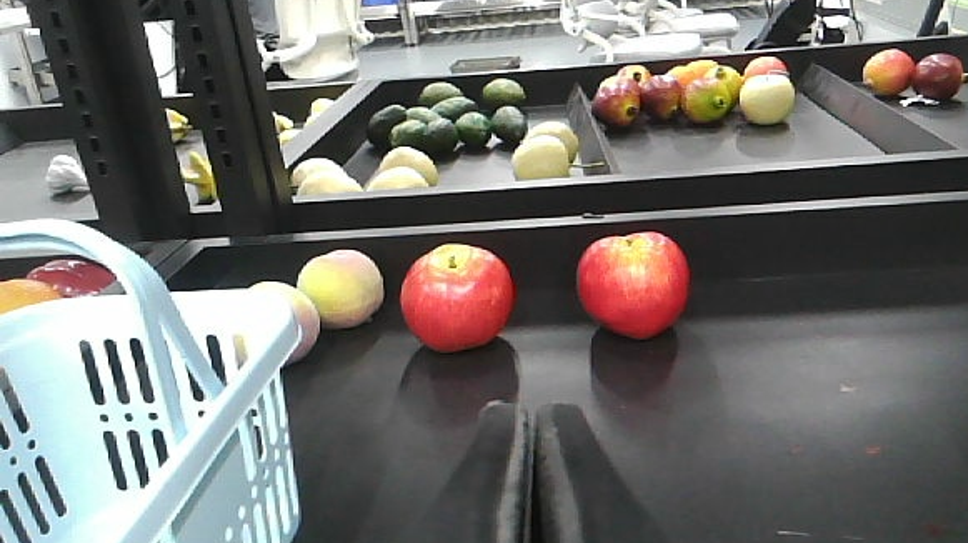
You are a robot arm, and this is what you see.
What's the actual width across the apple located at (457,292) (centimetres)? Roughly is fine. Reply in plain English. A gripper closing on the apple located at (457,292) needs an opening of about 10 cm.
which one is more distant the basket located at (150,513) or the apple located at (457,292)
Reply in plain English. Measured from the camera, the farther of the basket located at (150,513) and the apple located at (457,292) is the apple.
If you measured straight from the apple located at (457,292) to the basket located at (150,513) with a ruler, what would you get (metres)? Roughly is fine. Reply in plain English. The straight-line distance between the apple located at (457,292) and the basket located at (150,513) is 0.39 m.
